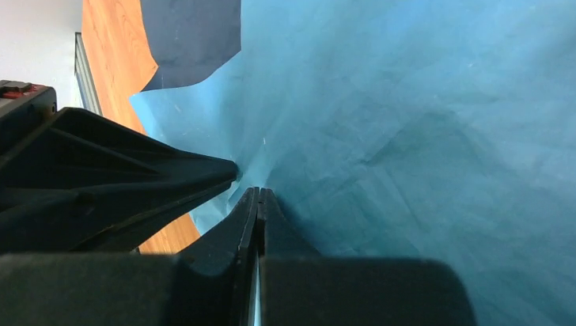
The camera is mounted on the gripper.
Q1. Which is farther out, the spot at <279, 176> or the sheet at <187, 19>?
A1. The sheet at <187, 19>

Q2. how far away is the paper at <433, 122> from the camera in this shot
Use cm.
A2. 8.5 cm

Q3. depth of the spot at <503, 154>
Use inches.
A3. 3.0 in

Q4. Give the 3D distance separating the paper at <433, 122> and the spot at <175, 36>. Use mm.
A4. 186 mm

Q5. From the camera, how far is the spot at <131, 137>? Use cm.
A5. 15.3 cm

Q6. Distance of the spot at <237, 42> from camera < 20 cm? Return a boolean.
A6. True

